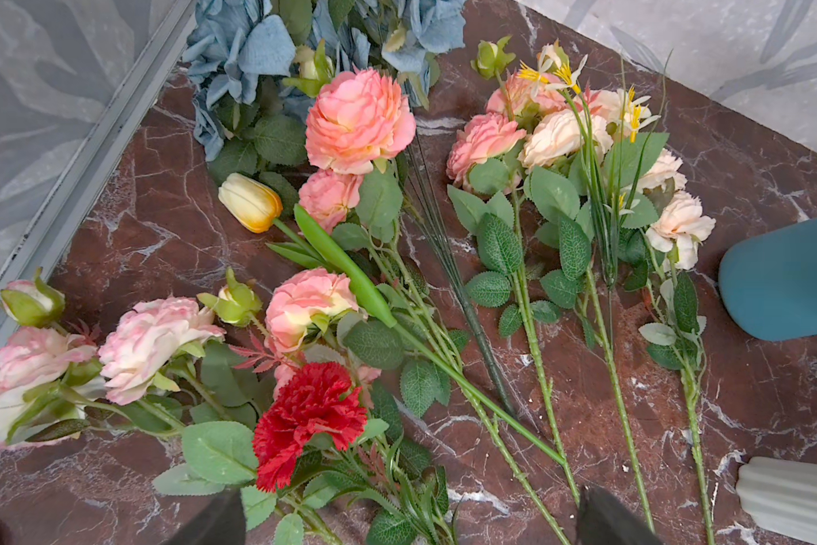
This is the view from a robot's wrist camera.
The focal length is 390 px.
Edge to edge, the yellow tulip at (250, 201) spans 3.0 cm.
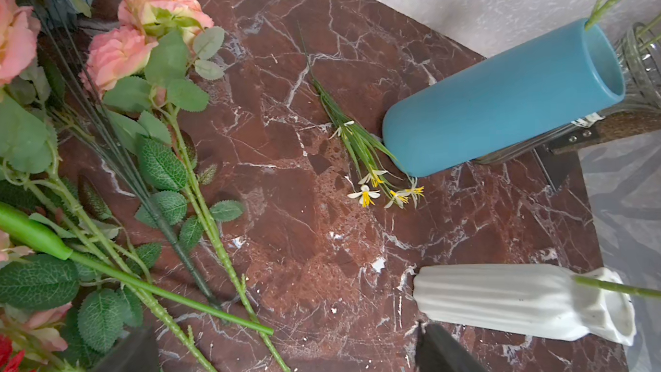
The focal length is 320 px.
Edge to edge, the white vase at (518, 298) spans 6.0 cm.
